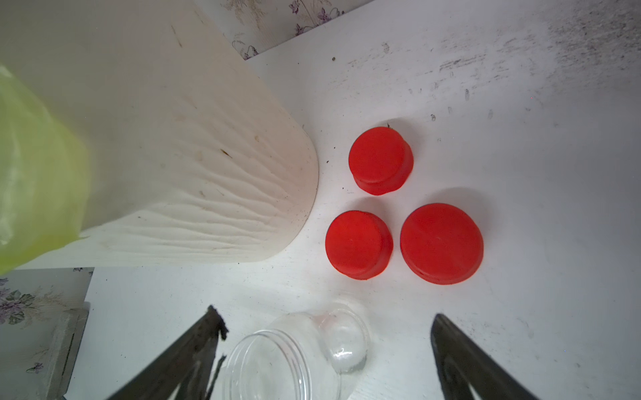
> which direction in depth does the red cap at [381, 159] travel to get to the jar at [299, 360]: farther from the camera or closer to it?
closer
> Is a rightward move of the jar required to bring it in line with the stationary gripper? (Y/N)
Y
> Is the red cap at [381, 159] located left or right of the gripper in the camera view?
right
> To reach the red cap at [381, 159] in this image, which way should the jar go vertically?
up
